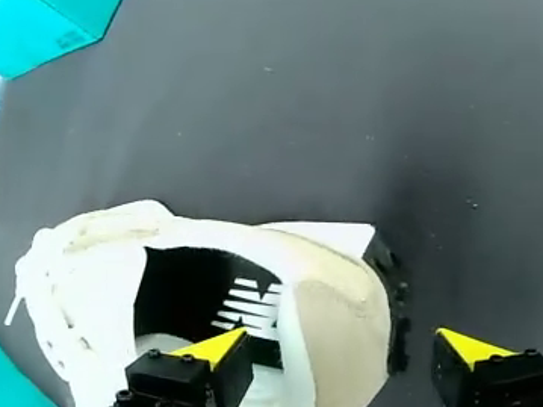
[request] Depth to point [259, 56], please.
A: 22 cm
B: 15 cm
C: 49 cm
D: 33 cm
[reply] A
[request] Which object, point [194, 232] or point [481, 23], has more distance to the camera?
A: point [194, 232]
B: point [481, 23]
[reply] B
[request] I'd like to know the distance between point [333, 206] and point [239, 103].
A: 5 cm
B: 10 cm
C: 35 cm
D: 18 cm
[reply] B
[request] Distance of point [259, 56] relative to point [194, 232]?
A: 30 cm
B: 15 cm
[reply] B
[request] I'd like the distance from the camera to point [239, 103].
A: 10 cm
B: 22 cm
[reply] B
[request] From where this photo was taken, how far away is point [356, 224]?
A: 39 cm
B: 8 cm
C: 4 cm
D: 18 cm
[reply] D
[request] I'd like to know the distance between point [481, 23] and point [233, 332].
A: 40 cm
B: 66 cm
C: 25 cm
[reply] C
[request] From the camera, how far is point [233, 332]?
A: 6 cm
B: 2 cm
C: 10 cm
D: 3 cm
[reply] C
